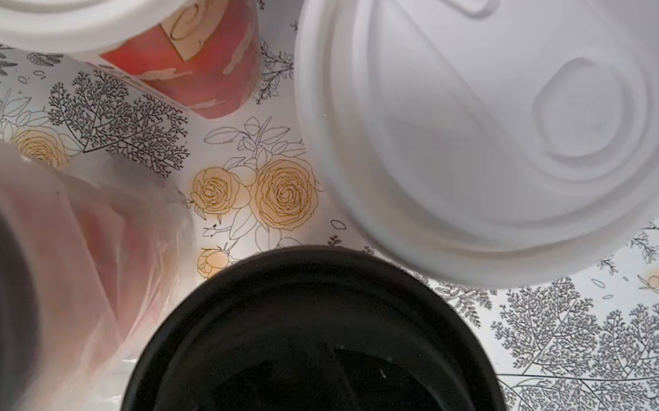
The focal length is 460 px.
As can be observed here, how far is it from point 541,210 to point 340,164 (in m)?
0.042

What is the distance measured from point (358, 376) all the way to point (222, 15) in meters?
0.109

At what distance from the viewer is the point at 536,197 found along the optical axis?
95 millimetres

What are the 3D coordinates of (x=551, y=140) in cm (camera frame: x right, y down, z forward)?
(4.4, -1.2, 9.4)

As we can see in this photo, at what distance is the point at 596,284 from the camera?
27.8 cm

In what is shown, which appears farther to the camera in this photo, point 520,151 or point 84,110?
point 84,110

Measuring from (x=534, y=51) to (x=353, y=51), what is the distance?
0.035 meters

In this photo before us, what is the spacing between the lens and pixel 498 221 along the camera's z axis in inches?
3.73

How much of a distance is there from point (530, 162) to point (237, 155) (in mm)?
200

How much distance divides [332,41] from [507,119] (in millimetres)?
38

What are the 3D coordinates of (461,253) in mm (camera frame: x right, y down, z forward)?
(28, 10, 100)

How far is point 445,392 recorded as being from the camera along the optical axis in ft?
0.285

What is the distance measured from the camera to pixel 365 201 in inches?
3.90

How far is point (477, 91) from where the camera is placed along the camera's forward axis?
0.093 metres

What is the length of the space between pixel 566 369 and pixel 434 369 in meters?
0.234

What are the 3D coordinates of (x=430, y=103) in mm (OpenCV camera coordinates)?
(20, -18, 93)

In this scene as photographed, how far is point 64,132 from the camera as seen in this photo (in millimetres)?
265

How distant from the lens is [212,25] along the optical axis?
0.465 feet

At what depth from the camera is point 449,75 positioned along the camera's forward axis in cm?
9.2

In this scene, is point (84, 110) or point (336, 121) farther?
point (84, 110)

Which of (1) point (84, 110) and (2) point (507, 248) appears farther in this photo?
(1) point (84, 110)
